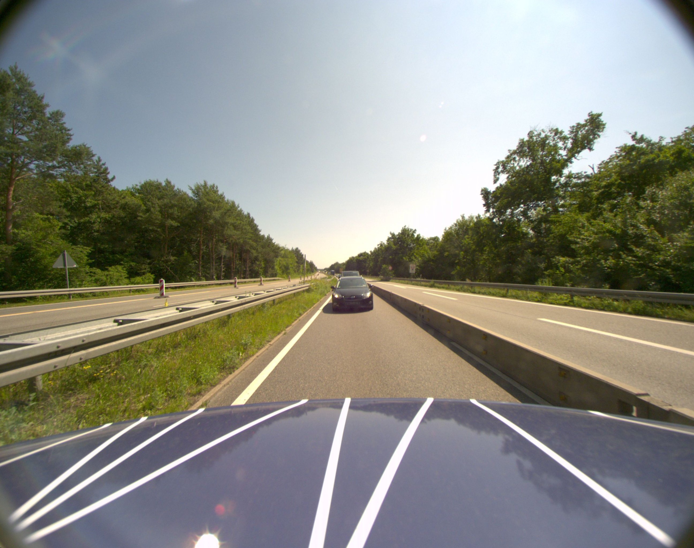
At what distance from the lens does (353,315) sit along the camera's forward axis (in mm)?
9974

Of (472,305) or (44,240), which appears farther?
(44,240)

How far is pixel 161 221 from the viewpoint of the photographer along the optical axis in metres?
28.5

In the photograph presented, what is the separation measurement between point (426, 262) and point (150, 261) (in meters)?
47.2

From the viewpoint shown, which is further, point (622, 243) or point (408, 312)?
point (622, 243)

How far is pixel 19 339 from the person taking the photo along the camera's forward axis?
5.81 metres

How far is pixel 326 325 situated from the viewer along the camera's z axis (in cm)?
821

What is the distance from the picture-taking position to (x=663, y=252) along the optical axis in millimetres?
8400

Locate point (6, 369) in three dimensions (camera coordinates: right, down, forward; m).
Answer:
(-3.31, 0.89, 2.36)

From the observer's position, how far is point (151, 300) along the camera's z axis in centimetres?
1512

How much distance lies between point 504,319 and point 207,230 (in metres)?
43.5

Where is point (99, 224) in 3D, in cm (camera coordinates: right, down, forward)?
(-2598, -541, 2548)

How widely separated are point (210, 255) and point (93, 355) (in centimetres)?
4518

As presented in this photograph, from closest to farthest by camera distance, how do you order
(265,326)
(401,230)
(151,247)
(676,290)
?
(265,326) < (676,290) < (151,247) < (401,230)

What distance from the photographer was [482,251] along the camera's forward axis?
133ft

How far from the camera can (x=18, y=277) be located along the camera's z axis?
647 inches

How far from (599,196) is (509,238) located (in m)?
13.5

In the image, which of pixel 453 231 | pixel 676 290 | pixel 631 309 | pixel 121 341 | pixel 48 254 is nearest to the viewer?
pixel 121 341

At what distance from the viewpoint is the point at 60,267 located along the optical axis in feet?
48.1

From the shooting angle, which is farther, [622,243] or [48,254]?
[48,254]

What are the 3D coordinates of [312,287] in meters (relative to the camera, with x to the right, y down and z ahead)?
(-2.59, 0.78, 17.52)

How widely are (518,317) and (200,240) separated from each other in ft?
128

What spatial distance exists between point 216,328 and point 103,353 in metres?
2.77
